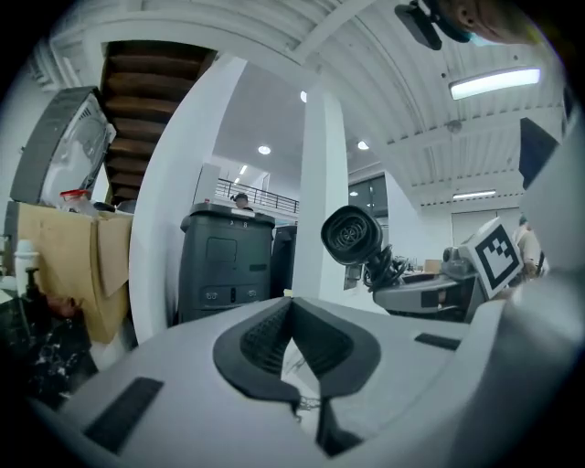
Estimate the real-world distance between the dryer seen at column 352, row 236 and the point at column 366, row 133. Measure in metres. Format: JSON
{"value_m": 2.2}

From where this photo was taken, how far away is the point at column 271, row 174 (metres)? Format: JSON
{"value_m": 6.4}

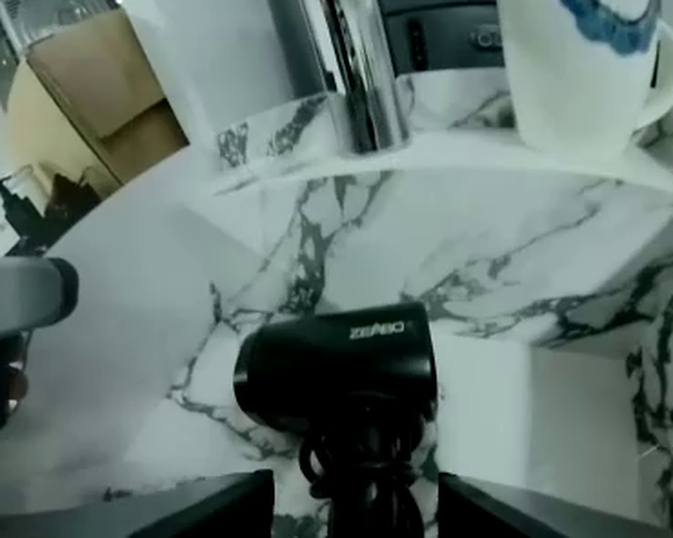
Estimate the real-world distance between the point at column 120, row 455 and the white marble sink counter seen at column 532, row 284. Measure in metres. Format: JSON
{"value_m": 0.4}

